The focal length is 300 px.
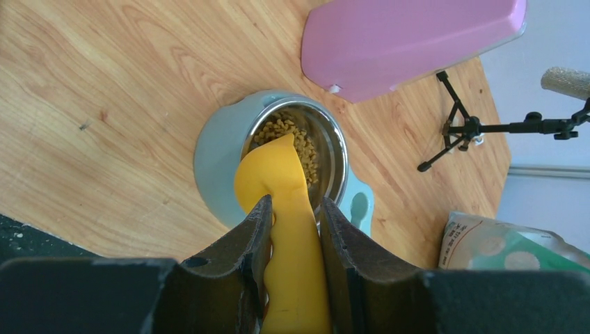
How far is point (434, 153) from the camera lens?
22.90 inches

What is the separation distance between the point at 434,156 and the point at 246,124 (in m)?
0.409

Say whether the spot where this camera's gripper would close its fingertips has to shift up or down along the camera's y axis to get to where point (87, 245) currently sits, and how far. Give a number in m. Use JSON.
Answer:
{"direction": "down", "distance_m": 0.039}

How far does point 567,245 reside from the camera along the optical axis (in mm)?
423

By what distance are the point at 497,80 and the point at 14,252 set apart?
2.984 feet

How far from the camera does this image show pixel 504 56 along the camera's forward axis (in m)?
0.678

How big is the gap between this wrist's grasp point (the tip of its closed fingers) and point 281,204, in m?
0.009

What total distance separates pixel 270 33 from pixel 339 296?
0.300 meters

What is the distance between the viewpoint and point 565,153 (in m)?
0.825

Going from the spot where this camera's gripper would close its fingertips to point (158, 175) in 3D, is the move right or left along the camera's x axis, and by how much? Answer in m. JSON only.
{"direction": "left", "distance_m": 0.118}

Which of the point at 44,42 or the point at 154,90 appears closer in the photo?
the point at 44,42

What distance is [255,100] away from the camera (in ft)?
0.870

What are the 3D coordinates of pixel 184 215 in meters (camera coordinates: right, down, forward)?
(-0.104, 0.041, 0.269)

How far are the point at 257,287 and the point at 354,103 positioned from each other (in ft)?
1.184

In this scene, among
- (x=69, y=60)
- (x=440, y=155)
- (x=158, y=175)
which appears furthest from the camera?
(x=440, y=155)

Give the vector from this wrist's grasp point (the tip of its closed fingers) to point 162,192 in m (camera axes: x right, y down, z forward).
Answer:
(-0.116, 0.002, 0.105)

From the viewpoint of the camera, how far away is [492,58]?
2.281ft

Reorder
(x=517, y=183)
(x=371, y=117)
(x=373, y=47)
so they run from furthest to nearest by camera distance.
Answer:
(x=517, y=183) > (x=371, y=117) > (x=373, y=47)

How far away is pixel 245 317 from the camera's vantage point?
0.067 m

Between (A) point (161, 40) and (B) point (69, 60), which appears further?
(A) point (161, 40)

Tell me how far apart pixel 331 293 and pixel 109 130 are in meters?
0.214

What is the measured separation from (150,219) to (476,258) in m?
0.466

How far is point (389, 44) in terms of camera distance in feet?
0.920

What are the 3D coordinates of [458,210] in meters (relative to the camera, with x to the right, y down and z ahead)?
(0.357, 0.092, 0.677)

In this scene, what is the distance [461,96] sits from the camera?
0.650 m

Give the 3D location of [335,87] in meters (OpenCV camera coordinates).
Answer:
(0.041, -0.098, 0.356)

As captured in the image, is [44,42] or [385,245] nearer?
[44,42]
